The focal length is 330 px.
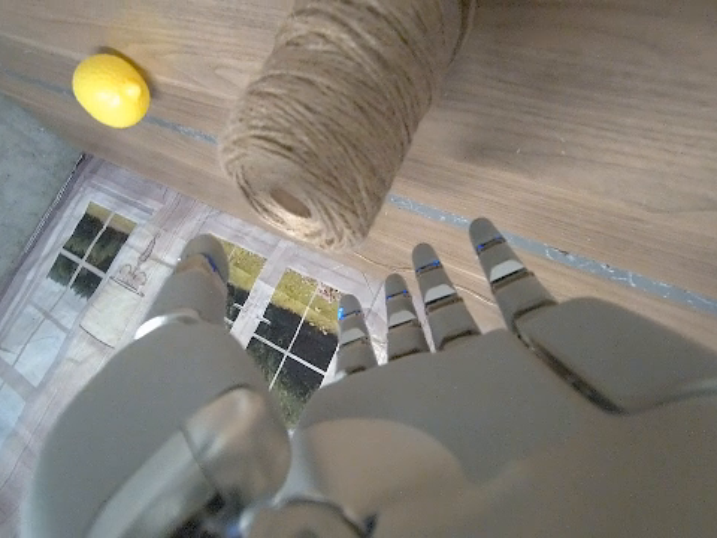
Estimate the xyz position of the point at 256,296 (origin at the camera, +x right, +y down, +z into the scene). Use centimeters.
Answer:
(-18.2, 4.5, 57.3)

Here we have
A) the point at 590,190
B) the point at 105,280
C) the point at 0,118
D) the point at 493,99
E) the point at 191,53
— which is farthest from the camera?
the point at 0,118

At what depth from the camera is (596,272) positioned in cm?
24.1

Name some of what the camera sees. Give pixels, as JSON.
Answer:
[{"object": "spool", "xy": [336, 121]}]

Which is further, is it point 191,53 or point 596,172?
point 191,53

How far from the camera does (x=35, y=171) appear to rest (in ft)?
2.434

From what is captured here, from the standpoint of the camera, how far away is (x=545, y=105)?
0.154 m

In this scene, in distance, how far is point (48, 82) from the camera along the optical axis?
408mm

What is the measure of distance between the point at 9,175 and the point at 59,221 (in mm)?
232

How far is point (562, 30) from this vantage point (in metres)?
0.127

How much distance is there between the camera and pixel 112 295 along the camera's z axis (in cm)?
61.0

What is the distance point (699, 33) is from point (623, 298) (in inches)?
7.29

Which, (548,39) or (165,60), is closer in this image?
(548,39)

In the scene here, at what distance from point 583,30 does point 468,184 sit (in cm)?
10.1

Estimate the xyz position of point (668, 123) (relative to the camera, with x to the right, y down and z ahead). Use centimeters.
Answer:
(11.9, -5.2, 13.9)

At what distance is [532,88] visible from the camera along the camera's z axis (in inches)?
5.89

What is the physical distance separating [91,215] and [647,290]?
89.1cm

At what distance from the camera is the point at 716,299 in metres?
0.213
